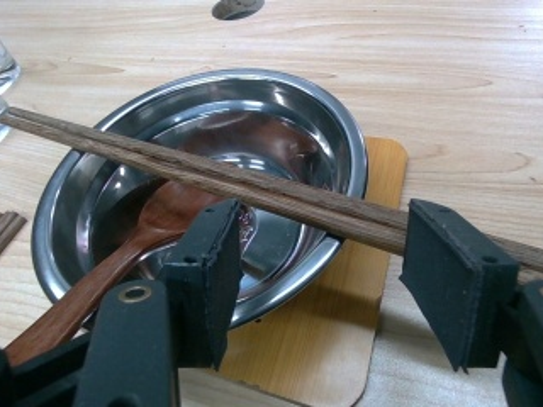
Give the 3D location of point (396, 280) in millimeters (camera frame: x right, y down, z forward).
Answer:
(55, 34, 159)

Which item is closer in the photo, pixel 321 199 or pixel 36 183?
pixel 321 199

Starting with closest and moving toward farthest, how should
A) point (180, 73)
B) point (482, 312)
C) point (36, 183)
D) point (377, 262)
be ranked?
point (482, 312) → point (377, 262) → point (36, 183) → point (180, 73)

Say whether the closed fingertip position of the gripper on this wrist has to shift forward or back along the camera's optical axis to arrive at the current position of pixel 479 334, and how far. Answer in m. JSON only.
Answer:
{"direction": "back", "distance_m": 0.042}

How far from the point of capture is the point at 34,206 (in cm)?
23.2

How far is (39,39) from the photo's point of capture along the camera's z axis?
0.373m

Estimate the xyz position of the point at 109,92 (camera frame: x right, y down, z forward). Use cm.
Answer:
(-12.5, -8.6, 29.2)

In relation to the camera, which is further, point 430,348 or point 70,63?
point 70,63

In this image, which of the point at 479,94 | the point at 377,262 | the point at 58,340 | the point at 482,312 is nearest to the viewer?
the point at 482,312

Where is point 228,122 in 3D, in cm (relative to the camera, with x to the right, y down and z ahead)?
(-2.2, -4.2, 19.4)

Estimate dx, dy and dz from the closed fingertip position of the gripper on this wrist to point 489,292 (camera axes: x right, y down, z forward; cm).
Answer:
(2.6, 1.0, -4.5)

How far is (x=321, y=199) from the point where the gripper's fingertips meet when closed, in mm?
9

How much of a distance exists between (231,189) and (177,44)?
0.778 feet

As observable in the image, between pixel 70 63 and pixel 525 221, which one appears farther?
pixel 70 63

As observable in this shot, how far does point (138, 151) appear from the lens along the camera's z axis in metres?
0.161

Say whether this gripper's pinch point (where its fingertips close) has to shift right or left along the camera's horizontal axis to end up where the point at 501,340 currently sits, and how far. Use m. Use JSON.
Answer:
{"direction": "right", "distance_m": 0.029}

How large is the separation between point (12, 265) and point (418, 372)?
0.211 meters

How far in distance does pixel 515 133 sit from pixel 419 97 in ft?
0.190

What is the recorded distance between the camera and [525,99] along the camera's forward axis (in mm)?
206

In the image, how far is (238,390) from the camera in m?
0.146

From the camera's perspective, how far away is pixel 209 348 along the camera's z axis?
0.243 ft

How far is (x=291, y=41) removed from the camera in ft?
0.942

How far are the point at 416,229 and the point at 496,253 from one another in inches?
0.86

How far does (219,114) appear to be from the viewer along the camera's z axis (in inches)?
7.61

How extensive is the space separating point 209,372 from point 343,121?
117 millimetres

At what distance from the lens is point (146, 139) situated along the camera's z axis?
0.631 feet

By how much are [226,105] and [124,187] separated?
6.5cm
